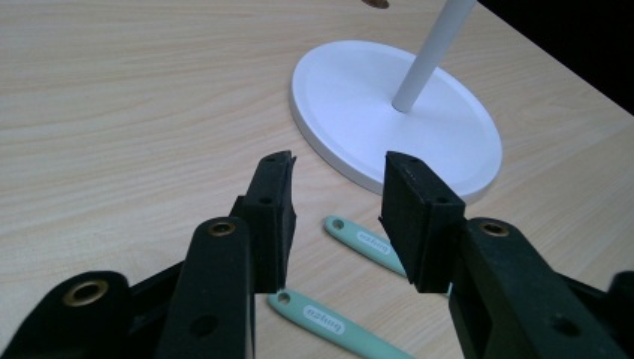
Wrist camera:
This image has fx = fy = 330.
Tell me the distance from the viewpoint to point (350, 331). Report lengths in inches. 6.9 in from the camera.
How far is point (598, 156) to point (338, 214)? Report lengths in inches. 13.5 in
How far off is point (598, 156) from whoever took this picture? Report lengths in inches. About 14.6 in.
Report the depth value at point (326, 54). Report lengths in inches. About 12.9 in.
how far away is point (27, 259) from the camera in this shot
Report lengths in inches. Its depth is about 6.4 in.
